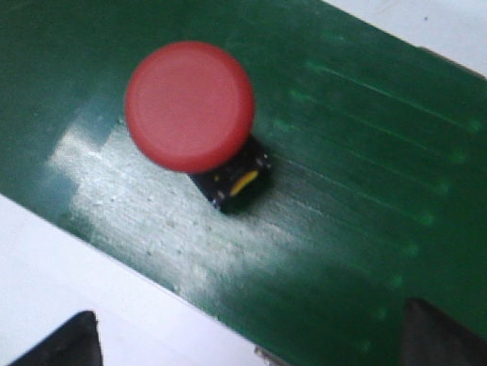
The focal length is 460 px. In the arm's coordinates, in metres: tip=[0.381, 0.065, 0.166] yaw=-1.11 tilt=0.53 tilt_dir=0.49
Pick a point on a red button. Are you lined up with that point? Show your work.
Red button: at (189, 94)
Spot straight below the gripper: (260, 322)
Error right in the picture ≈ -0.019 m
Error up in the picture ≈ 0.073 m
Picture right, in the arm's axes = (cos(yaw), sin(yaw)) = (cos(-1.11), sin(-1.11)) = (0.445, -0.896)
Picture up, in the arm's axes = (-sin(yaw), cos(yaw)) = (0.896, 0.445)
Move = error right × picture right + error up × picture up = -0.019 × (0.445, -0.896) + 0.073 × (0.896, 0.445) = (0.057, 0.050) m
New position = tip + move = (0.381, 0.065) + (0.057, 0.050) = (0.438, 0.115) m
Distance to move = √(0.057² + 0.050²) = 0.076 m
Lined up (within 0.02 m)? 0.076 ≥ 0.02, so no
